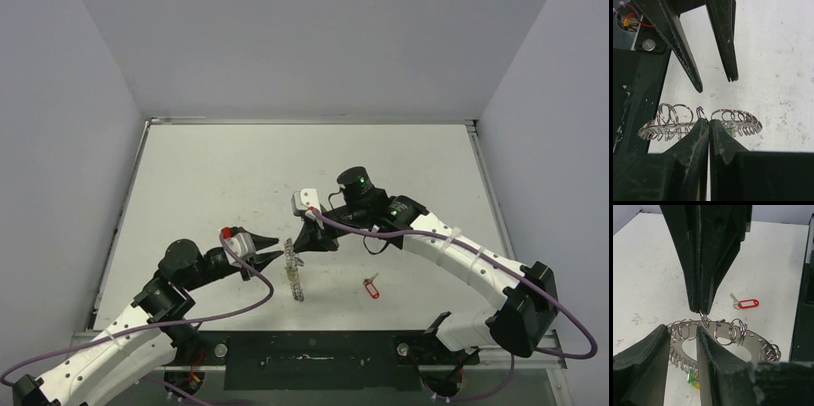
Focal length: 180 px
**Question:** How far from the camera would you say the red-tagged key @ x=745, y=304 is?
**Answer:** approximately 435 millimeters

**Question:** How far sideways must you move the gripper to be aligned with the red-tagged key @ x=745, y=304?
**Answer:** right by 140 millimeters

